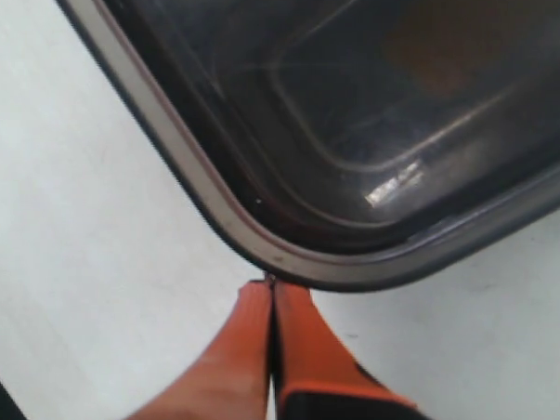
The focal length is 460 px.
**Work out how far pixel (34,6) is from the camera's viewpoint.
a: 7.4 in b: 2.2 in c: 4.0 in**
a

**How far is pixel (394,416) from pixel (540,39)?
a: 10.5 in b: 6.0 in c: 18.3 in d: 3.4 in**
b

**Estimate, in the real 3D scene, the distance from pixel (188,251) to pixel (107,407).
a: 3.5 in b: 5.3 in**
a

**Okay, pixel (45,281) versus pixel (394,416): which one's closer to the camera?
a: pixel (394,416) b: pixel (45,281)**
a

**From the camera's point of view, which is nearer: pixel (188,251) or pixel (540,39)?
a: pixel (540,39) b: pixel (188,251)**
a

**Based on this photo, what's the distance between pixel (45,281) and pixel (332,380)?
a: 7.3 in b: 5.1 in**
a

